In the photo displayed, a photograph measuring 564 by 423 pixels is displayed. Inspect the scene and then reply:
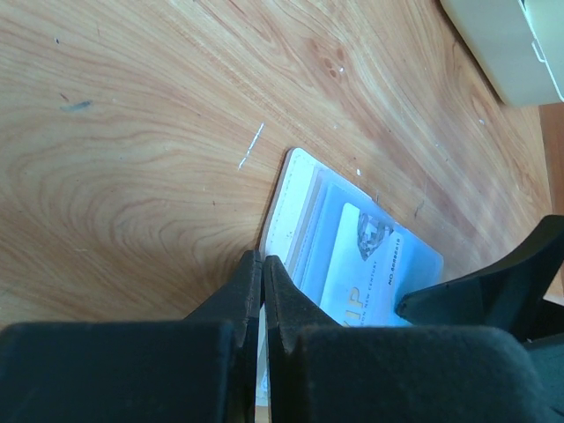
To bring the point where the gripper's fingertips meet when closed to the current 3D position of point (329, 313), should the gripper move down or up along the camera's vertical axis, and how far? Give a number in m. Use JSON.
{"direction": "down", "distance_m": 0.027}

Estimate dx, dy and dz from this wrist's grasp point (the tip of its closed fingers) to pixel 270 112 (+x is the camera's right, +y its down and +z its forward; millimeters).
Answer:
(2, -61, 8)

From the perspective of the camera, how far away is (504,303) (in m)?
0.216

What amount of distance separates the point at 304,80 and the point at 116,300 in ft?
0.387

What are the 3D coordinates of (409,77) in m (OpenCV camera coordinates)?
(0.076, -0.080, 0.230)

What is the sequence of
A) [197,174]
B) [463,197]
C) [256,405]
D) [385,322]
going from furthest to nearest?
[463,197] > [385,322] > [197,174] > [256,405]

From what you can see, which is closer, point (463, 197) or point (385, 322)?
point (385, 322)

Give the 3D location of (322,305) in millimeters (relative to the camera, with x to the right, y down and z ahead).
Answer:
(18, 43, 174)

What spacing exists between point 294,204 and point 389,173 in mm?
81

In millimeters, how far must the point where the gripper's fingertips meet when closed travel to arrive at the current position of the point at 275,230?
15

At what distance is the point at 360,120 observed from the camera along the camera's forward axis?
198mm

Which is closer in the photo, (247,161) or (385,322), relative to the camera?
(247,161)

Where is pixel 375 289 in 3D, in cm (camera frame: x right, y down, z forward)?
(4.9, 4.1, 20.2)

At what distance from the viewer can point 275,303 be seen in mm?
94

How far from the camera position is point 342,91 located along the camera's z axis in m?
0.188

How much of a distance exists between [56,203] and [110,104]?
0.033 meters

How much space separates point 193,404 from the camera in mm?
31

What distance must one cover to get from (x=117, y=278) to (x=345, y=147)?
0.404 feet

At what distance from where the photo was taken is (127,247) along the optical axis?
4.63 inches

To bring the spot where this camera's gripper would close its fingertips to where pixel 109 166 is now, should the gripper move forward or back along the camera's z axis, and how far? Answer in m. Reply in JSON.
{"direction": "back", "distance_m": 0.036}

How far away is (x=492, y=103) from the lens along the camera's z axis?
32.4 centimetres

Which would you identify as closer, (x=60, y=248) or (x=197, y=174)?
(x=60, y=248)

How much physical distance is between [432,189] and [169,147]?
0.188m

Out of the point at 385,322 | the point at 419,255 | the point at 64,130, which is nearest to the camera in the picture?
the point at 64,130

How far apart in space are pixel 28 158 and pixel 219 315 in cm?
6.7

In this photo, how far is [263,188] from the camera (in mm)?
155

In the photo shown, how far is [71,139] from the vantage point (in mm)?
106
